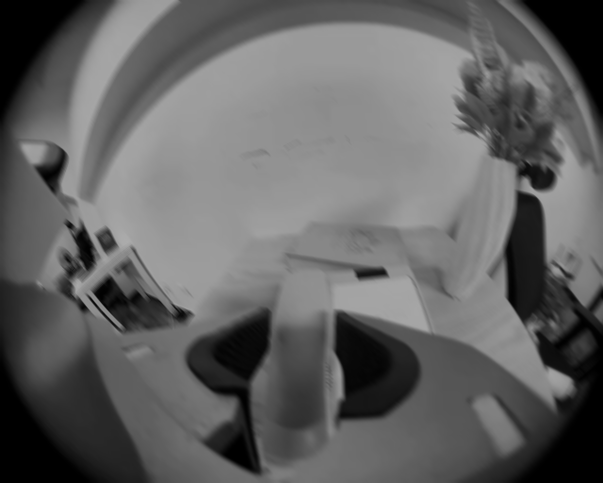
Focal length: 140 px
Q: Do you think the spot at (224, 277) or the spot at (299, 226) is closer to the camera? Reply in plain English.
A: In this photo, of the spot at (224, 277) and the spot at (299, 226), the one closer to the camera is the spot at (224, 277).
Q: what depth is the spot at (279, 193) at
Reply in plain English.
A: The distance between the camera and the spot at (279, 193) comes out to 38.7 cm.
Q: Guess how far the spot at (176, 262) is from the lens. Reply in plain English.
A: From where the picture was taken, the spot at (176, 262) is about 65.2 cm away.
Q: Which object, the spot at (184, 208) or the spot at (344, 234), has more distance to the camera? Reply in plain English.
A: Of the spot at (184, 208) and the spot at (344, 234), the one farther from the camera is the spot at (184, 208).
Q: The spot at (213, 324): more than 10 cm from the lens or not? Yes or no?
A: no
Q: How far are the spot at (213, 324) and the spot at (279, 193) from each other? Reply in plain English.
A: From the spot at (213, 324) to the spot at (279, 193) it is 36.8 cm.
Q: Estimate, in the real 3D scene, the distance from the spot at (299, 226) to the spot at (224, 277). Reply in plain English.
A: The Euclidean distance from the spot at (299, 226) to the spot at (224, 277) measures 25.1 cm.
